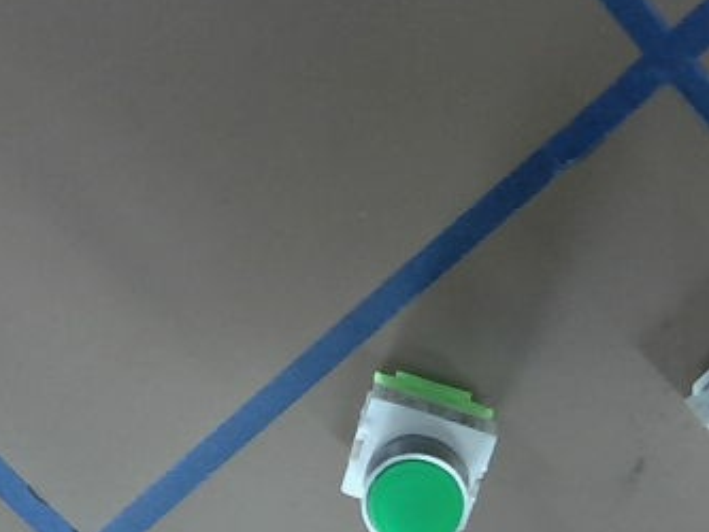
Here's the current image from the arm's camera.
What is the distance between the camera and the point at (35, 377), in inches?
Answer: 11.4 in
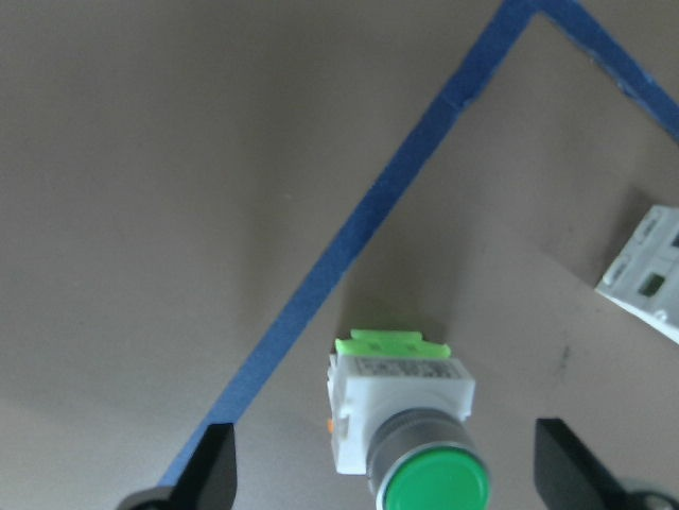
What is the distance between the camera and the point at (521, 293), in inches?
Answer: 6.6 in
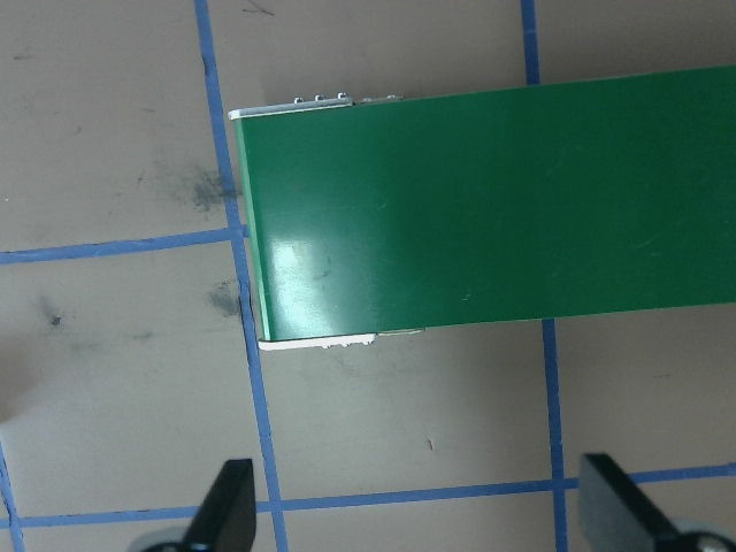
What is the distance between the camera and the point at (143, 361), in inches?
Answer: 17.6 in
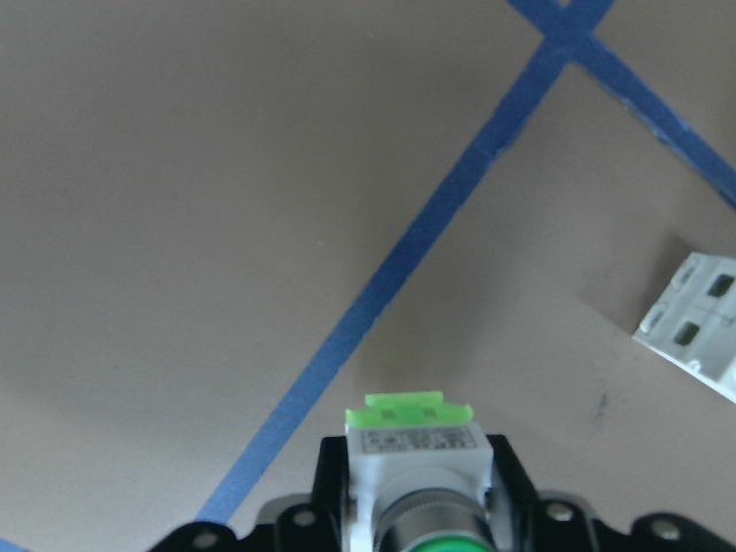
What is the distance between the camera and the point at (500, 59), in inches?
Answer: 6.2 in
